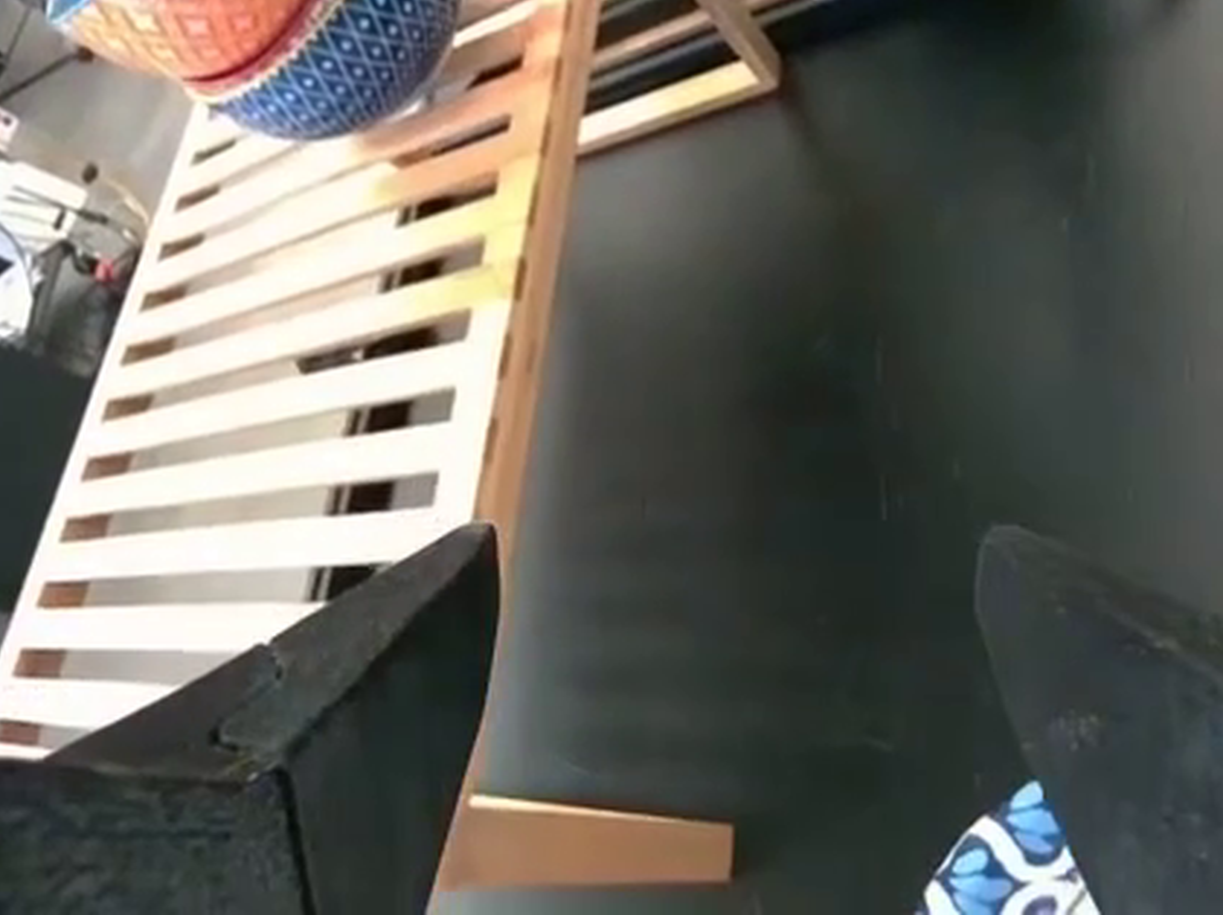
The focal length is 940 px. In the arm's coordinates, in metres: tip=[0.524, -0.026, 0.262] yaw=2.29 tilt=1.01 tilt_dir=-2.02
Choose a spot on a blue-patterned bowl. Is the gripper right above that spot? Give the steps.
Blue-patterned bowl: pixel (361, 62)
Going straight down, the gripper lands at: (1111, 816)
Error right in the picture ≈ -0.150 m
Error up in the picture ≈ 0.220 m
Picture right, in the arm's axes = (cos(yaw), sin(yaw)) = (cos(2.29), sin(2.29)) = (-0.659, 0.752)
Picture up, in the arm's axes = (-sin(yaw), cos(yaw)) = (-0.752, -0.659)
Move = error right × picture right + error up × picture up = -0.150 × (-0.659, 0.752) + 0.220 × (-0.752, -0.659) = (-0.067, -0.258) m
Target = tip + move = (0.524, -0.026) + (-0.067, -0.258) = (0.457, -0.284) m
Distance to move = √((-0.067)² + (-0.258)²) = 0.267 m
Lined up (within 0.02 m)? 0.267 ≥ 0.02, so no
